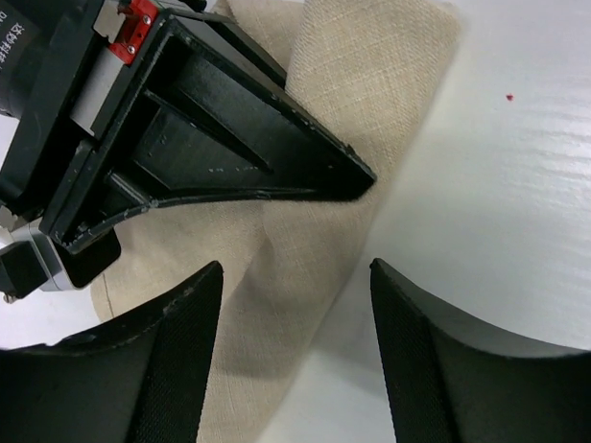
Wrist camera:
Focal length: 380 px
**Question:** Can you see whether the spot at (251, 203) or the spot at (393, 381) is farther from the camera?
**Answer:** the spot at (251, 203)

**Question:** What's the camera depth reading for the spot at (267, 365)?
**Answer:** about 176 mm

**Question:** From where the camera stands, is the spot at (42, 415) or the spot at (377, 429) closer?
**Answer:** the spot at (42, 415)

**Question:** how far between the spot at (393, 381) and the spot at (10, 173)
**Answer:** about 148 mm

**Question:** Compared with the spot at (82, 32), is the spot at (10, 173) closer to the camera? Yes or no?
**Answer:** no

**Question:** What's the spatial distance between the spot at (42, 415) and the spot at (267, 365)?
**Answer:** about 133 mm

